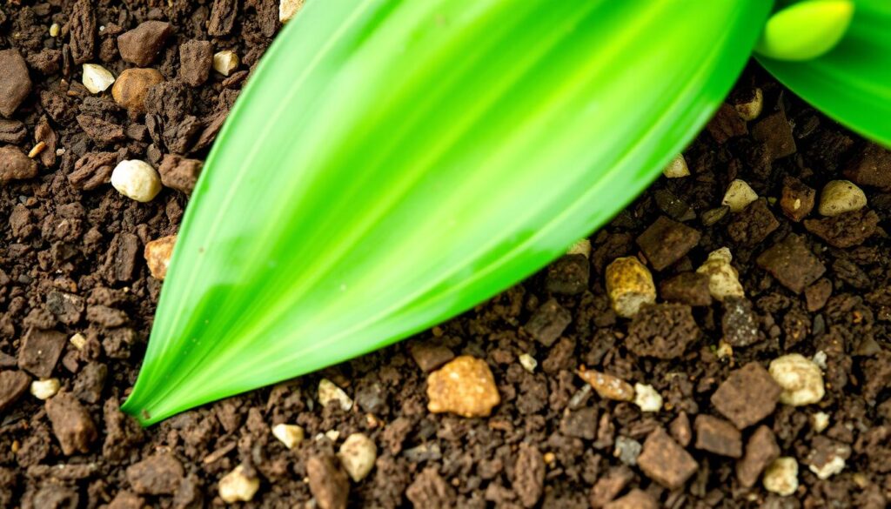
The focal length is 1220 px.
Question: How far is the tan pebble at (462, 388) from the reddish brown soil chunk at (662, 331)? No need to be exact. Say it as you would aloud.
Answer: four centimetres

Question: Determine the physical width of the white pebble at (797, 379). No need to be exact. Say it as you would aloud.
Answer: one centimetre

Question: Can the hand, opened 2.9 centimetres, get around the reddish brown soil chunk at (662, 331)? Yes or no?
Answer: yes

